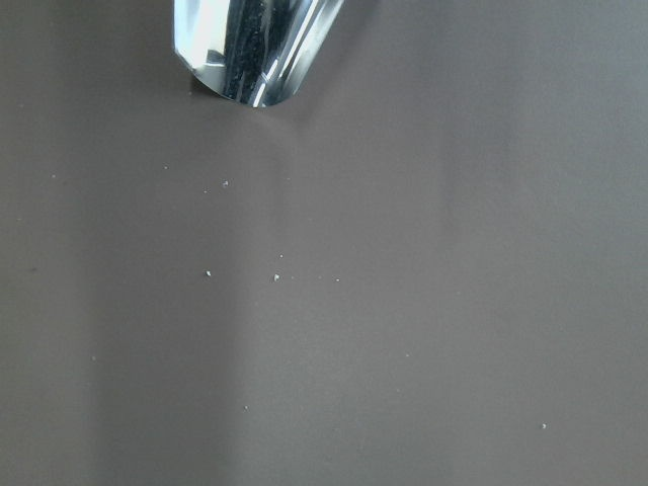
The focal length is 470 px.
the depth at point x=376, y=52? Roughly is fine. The depth is 262 mm.
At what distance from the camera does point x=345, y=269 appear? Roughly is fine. Estimated at 280 mm.
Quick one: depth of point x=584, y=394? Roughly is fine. Estimated at 287 mm.
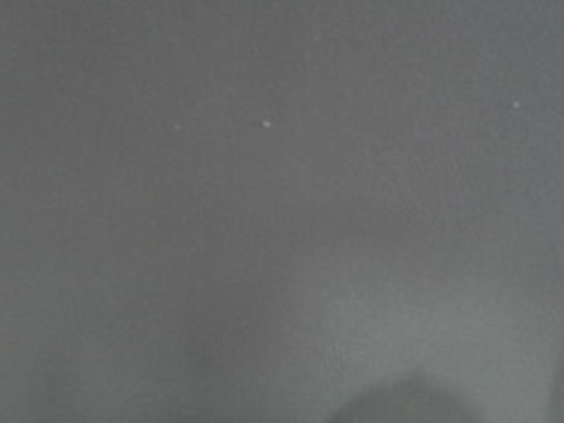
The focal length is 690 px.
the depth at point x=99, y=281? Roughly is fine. The depth is 164 mm.
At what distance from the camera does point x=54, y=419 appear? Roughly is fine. Estimated at 177 mm.
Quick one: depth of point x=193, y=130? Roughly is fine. Estimated at 151 mm.
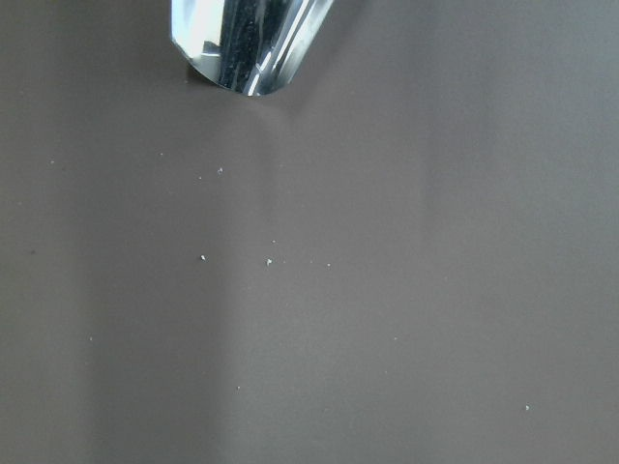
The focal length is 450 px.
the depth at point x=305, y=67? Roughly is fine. The depth is 260 mm.
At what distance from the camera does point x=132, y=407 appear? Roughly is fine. Estimated at 293 mm.
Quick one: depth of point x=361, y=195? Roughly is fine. Estimated at 269 mm.
